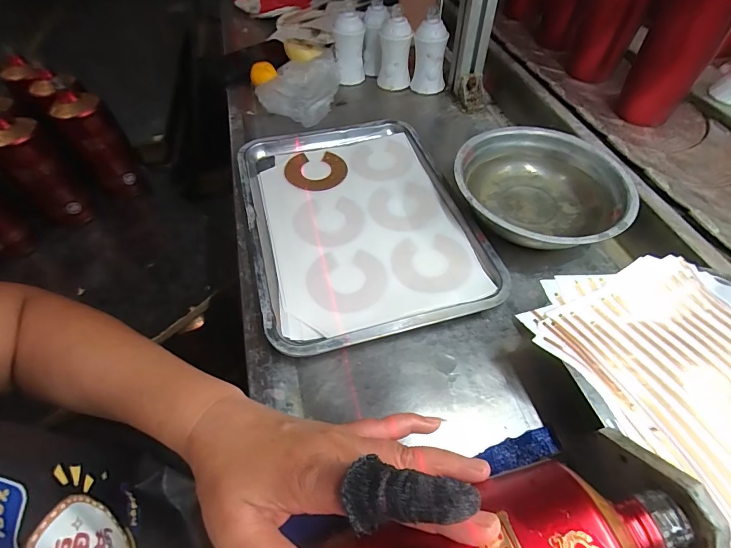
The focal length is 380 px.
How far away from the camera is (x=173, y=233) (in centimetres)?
70.8

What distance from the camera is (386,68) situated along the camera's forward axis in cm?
66.5

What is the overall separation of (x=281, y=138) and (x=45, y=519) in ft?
1.598

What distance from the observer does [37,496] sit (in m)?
0.200

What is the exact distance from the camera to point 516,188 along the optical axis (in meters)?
0.499

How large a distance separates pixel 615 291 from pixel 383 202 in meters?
0.273

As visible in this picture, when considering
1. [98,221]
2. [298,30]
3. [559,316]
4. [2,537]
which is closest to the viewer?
[2,537]

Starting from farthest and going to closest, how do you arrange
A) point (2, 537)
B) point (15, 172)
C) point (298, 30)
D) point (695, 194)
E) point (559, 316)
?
point (298, 30) → point (15, 172) → point (695, 194) → point (559, 316) → point (2, 537)

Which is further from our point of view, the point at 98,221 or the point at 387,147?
the point at 98,221

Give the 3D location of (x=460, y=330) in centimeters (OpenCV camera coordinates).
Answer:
(9.5, 5.7, 38.5)

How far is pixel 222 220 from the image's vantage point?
27.72 inches

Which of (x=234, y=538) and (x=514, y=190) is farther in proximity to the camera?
(x=514, y=190)

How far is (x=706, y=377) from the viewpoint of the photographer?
303 mm

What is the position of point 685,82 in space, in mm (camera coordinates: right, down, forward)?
(431, -258, 517)

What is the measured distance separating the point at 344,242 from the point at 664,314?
316 millimetres

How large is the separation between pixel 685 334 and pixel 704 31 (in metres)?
0.416

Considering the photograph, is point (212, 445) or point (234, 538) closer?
point (234, 538)

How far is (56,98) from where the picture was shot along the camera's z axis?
0.649 m

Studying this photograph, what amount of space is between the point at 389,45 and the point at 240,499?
679 millimetres

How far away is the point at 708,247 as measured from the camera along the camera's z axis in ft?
1.340

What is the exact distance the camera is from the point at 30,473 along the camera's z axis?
20.2 cm

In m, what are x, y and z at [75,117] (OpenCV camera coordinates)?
(-0.463, -0.250, 0.612)

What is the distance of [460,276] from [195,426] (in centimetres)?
29.2
